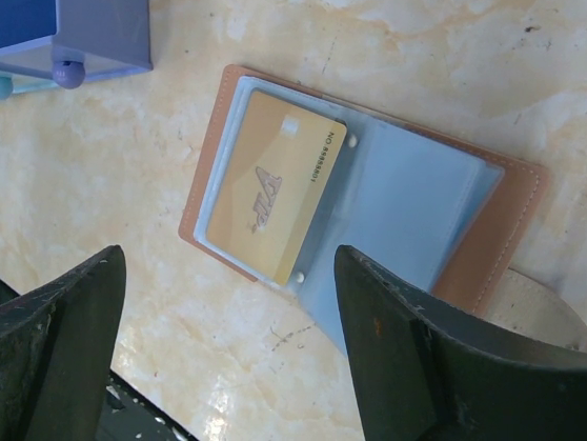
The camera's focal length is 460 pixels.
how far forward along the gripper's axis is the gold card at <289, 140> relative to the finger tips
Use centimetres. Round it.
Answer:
Approx. 8 centimetres.
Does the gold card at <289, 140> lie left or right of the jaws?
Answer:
Right.
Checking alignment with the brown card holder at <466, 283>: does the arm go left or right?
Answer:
Right.
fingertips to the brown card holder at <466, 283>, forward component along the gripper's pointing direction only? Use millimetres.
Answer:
Approx. 12 millimetres.
